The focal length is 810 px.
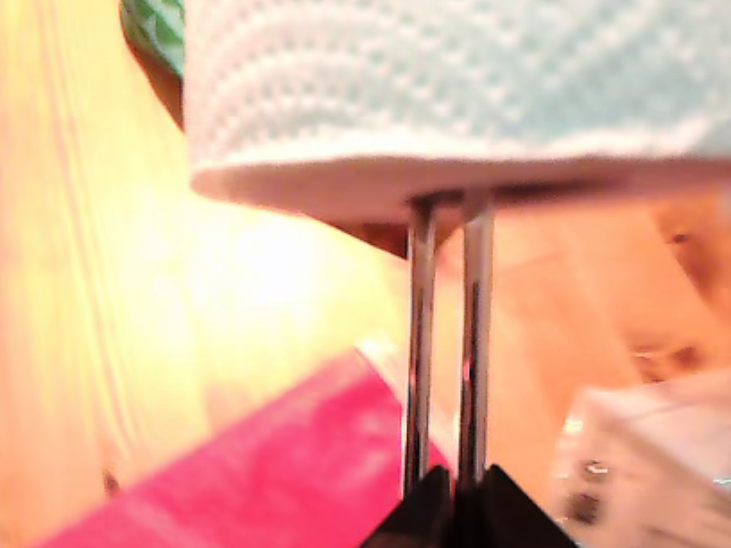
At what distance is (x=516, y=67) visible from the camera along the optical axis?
0.269 feet

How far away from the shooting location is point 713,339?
36.0cm

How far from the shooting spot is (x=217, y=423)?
35.6 centimetres

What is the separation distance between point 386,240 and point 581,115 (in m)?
0.326

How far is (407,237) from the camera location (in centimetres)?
40.8

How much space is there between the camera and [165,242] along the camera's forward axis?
41.6cm

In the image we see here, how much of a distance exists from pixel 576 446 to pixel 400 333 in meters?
0.096

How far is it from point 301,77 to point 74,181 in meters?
0.381

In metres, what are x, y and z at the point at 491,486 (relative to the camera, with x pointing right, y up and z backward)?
(0.019, -0.031, -0.117)

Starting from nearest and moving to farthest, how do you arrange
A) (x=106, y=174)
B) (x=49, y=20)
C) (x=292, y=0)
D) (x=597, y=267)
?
(x=292, y=0), (x=597, y=267), (x=106, y=174), (x=49, y=20)

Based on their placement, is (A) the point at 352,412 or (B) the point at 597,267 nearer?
(A) the point at 352,412

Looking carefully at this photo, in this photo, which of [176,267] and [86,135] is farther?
[86,135]

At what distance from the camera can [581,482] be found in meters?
0.325

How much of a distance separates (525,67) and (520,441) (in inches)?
10.92

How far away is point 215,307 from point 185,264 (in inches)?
1.22

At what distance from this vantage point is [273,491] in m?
0.334

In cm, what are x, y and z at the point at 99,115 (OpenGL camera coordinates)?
(-14.4, 8.6, -47.1)

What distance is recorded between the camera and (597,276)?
385 mm

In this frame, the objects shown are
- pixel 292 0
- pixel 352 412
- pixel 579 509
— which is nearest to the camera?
pixel 292 0

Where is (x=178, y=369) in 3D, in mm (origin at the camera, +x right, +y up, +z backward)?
(-83, -43, -373)

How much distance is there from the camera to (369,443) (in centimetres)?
34.3

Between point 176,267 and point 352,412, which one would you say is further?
point 176,267
